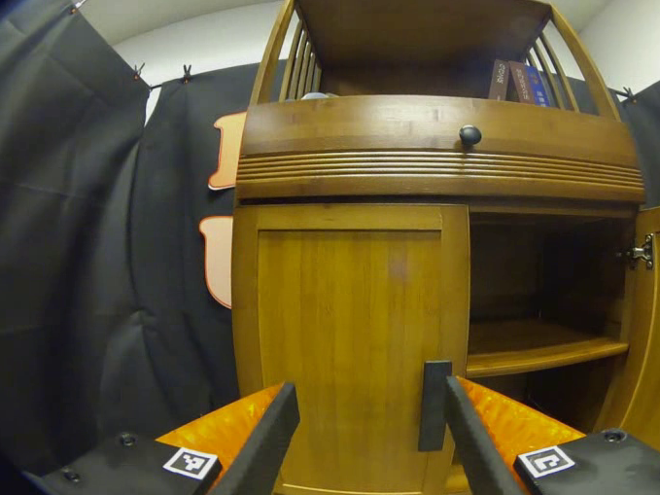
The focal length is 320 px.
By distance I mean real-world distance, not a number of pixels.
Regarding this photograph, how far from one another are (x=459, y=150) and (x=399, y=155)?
0.238 feet

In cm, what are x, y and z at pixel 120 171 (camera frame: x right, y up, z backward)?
(-69.7, 27.0, -82.0)

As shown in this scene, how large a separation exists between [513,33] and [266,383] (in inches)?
37.16

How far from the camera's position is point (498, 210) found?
322mm

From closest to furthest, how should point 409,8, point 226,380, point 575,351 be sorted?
point 575,351
point 409,8
point 226,380

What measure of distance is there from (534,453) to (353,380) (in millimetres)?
282

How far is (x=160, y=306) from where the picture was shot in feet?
2.655

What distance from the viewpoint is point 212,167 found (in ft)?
2.818

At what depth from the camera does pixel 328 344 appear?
1.089 ft

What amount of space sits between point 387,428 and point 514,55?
958mm

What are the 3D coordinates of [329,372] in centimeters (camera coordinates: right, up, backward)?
(-0.5, -16.3, -33.0)

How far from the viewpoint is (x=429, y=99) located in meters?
0.331

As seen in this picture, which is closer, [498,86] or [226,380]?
[498,86]

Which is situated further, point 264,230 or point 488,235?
point 488,235

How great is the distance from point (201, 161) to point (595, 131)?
966 mm

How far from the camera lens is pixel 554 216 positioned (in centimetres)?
32.9

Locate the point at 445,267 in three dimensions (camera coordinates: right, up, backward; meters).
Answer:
(0.125, -0.026, -0.320)

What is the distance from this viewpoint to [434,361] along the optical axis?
31.1 centimetres

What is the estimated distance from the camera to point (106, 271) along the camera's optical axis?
75.1 centimetres

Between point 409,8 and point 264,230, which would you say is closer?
point 264,230

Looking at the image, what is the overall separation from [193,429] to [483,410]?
0.120 metres

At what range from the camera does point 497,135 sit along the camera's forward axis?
0.315m

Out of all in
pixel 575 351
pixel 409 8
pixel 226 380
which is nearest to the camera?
pixel 575 351
